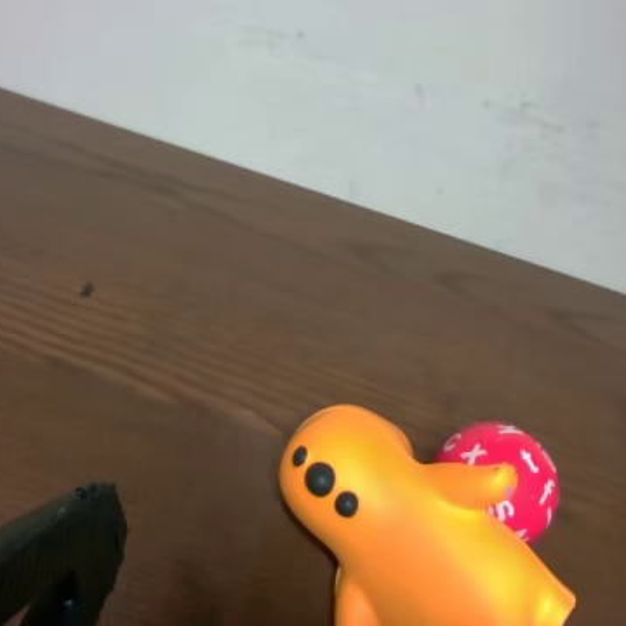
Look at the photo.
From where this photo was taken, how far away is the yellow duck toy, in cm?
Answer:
Approximately 22 centimeters
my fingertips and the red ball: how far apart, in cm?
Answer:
Approximately 19 centimeters
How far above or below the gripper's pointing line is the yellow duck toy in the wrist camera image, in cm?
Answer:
11 centimeters down
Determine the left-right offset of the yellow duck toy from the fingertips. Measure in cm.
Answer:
2 centimeters to the right
